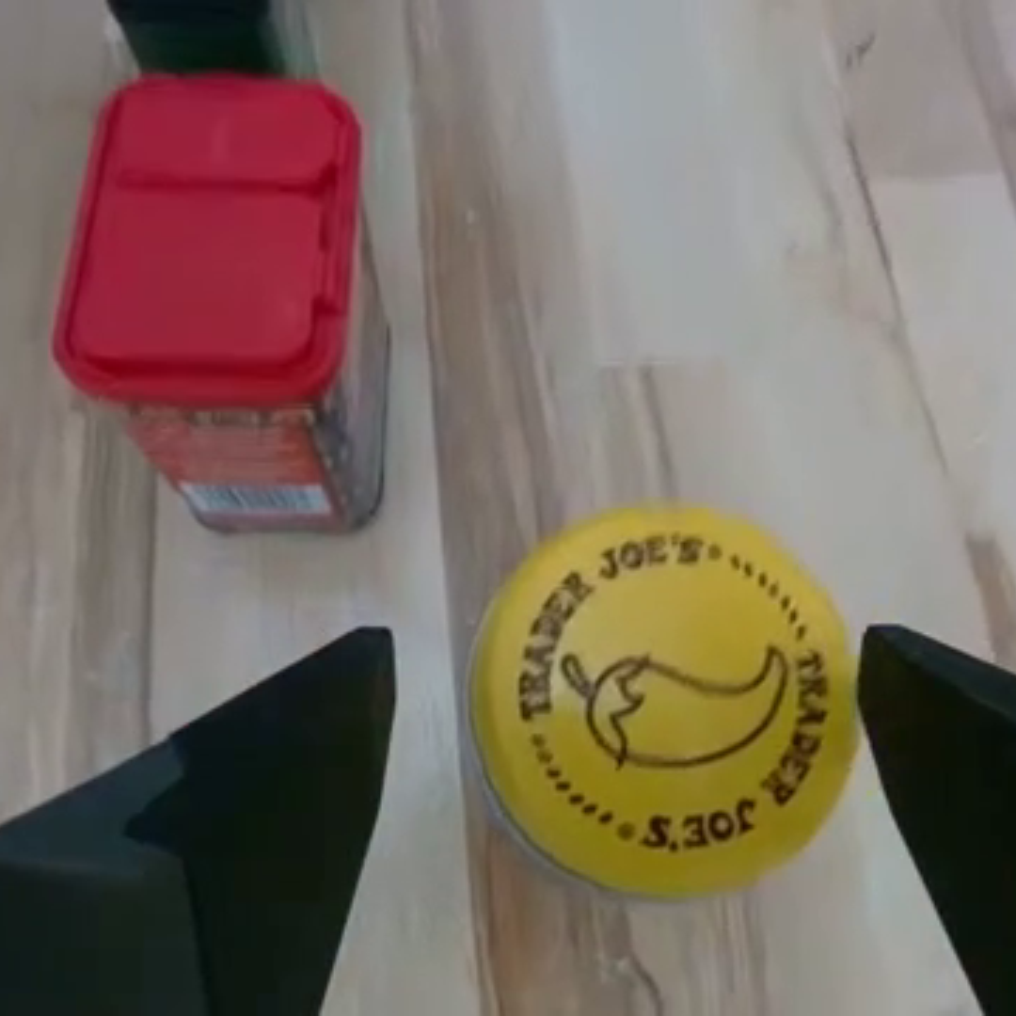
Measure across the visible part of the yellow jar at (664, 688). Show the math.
True span: about 4.8 cm
Edge pixels: (664, 506), (664, 896)
Span in the image = 896 - 506 = 390 px
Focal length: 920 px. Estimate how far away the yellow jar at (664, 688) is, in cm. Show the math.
Distance from the camera = focal length * true span / span in the image = 920 * 4.8 / 390 = 11.3 cm
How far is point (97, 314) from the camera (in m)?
0.152
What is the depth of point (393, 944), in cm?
19.9
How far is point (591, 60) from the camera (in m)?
0.284
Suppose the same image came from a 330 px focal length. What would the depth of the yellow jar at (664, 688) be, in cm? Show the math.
Distance from the camera = focal length * true span / span in the image = 330 * 4.8 / 390 = 4.1 cm
